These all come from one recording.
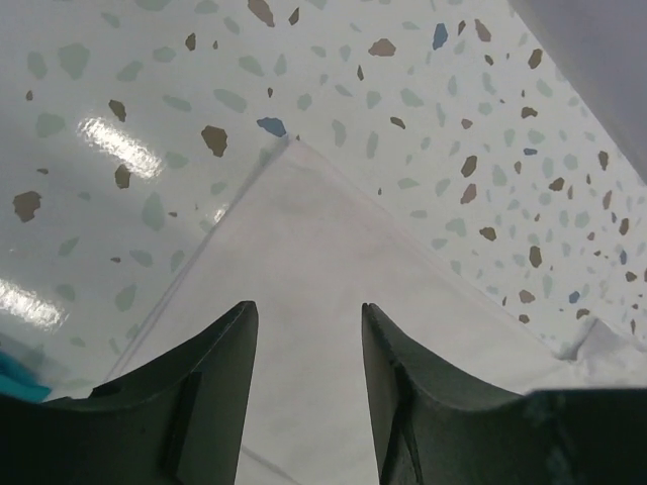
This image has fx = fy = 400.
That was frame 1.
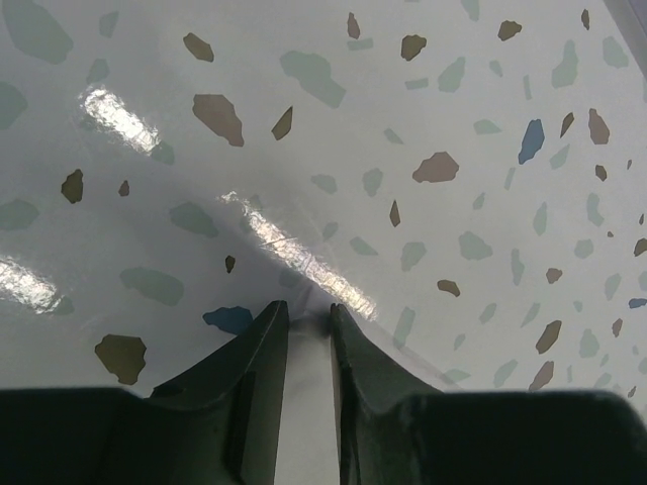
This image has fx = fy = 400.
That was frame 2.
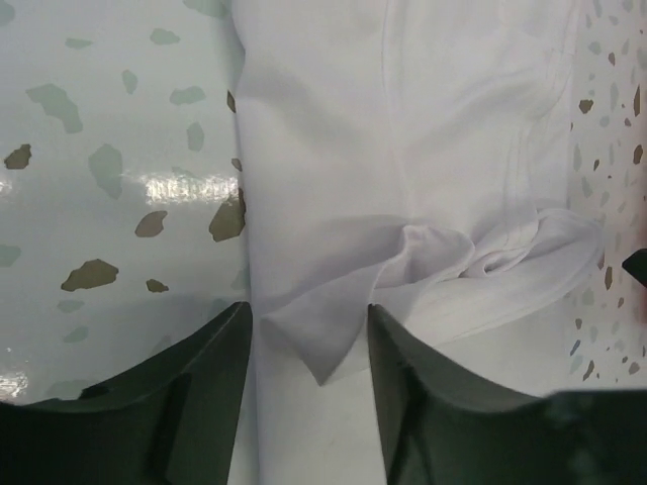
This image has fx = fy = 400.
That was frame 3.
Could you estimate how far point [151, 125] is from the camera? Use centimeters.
15.6 cm.
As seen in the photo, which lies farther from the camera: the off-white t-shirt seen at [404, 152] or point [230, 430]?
The off-white t-shirt seen at [404, 152].
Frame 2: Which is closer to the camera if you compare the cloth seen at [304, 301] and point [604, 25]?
Closer: the cloth seen at [304, 301]
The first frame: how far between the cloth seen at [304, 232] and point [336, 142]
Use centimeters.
roughly 6.8 cm
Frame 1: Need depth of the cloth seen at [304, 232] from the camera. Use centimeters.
Its depth is about 27.4 cm.
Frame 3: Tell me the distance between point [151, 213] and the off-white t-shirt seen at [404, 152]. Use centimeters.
~12.9 cm
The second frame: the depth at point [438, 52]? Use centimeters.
Point [438, 52] sits about 15.7 cm away.
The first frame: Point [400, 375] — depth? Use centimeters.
About 8.2 cm.
